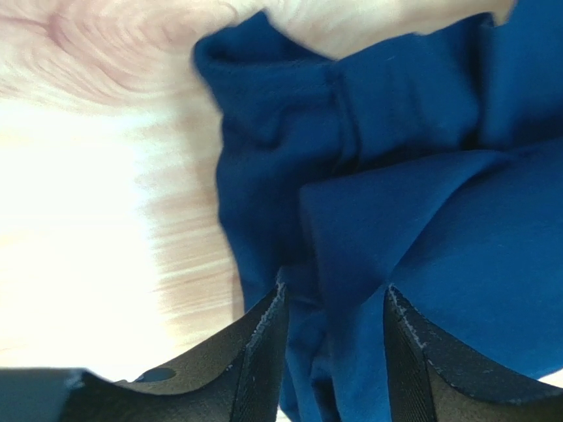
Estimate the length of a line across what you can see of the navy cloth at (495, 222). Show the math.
Physical span ≈ 14.5 cm
Opposite edges: (430, 34), (548, 372)
Apparent span = √((548 − 430)² + (372 − 34)²) = 358 px
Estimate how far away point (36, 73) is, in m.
0.142
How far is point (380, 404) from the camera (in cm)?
15.2
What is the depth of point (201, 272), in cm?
18.3
